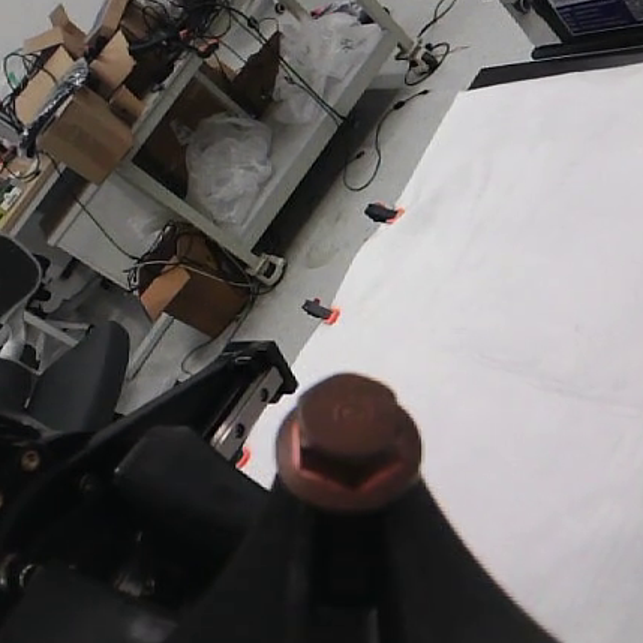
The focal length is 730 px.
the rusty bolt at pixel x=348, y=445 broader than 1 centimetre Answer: Yes
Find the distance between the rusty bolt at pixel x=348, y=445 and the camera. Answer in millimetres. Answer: Somewhere near 98 millimetres.
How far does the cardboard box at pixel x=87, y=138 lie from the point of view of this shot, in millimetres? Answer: Approximately 2233 millimetres.
